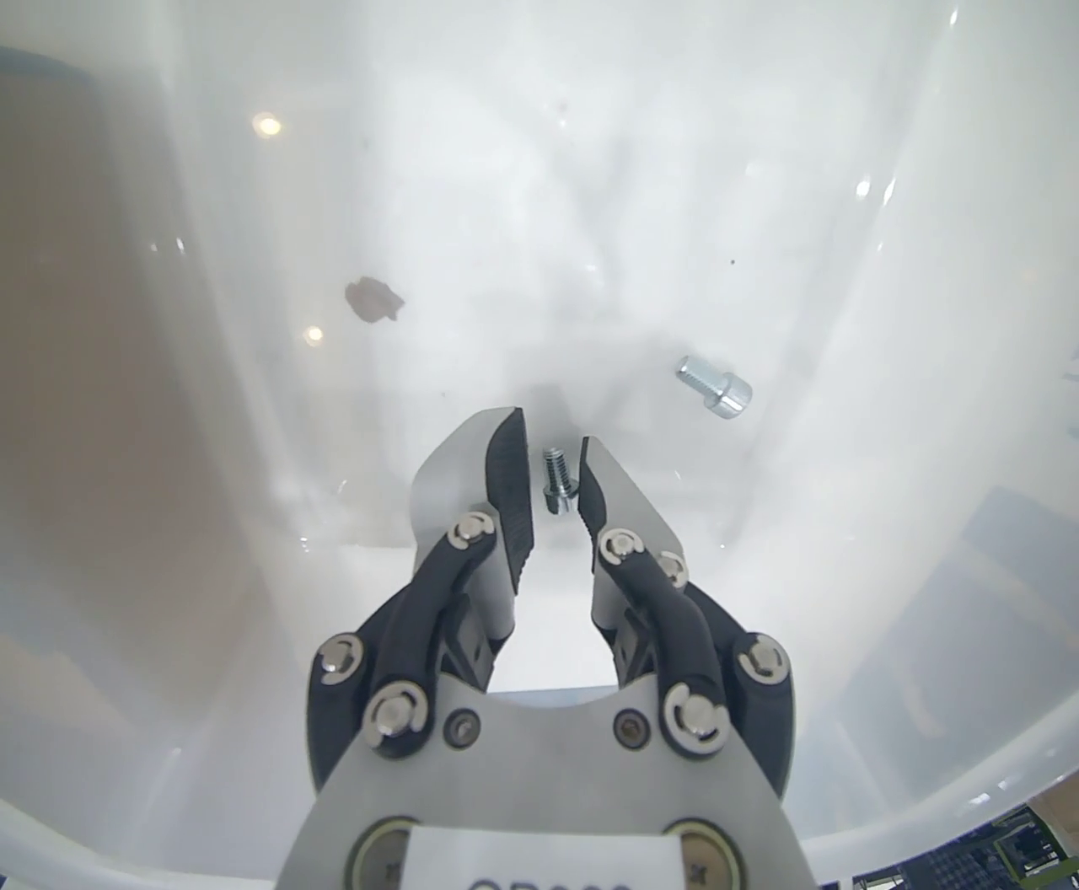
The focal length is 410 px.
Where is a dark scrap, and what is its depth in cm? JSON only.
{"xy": [372, 300], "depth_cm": 10.6}
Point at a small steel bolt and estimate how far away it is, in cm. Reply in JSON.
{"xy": [559, 482], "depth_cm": 13.8}
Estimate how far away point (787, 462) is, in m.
0.149
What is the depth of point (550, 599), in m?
0.177
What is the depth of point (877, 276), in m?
0.114
